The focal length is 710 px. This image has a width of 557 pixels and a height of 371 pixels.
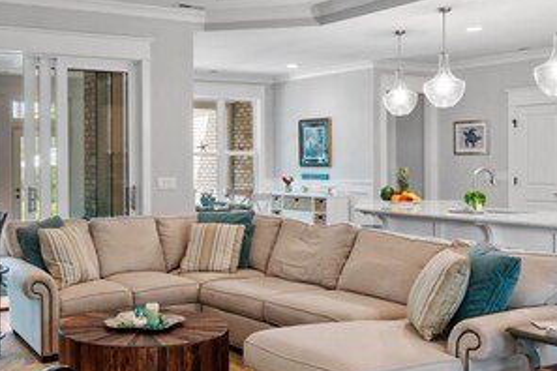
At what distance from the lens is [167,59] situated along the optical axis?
6.51 m

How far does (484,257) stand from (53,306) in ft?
8.21

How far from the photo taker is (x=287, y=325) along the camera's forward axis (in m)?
4.23

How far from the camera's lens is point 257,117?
11.0 meters

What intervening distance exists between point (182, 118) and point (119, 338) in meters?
3.38

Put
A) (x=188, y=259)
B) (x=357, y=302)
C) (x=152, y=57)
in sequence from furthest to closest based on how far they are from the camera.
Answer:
(x=152, y=57), (x=188, y=259), (x=357, y=302)

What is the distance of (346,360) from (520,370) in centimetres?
95

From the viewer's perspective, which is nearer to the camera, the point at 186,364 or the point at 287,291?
the point at 186,364

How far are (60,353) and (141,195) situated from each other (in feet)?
9.28

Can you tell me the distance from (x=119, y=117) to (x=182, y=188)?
90cm

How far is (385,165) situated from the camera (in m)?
9.68

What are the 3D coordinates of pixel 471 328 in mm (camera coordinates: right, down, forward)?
(791, 600, 3139)

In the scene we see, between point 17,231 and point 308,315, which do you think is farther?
point 17,231

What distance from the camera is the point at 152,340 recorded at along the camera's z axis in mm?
3504

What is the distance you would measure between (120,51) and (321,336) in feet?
12.6

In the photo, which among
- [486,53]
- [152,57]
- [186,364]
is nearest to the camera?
[186,364]

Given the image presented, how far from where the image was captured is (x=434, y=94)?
634 centimetres

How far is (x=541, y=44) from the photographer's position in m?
8.54

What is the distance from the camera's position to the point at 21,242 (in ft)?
15.5

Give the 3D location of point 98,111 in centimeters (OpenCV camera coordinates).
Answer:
(-162, -67, 619)

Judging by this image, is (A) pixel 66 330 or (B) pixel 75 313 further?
(B) pixel 75 313

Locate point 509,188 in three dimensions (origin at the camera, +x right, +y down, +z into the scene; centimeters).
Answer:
(282, 3, 940)

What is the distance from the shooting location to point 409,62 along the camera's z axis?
31.7 feet
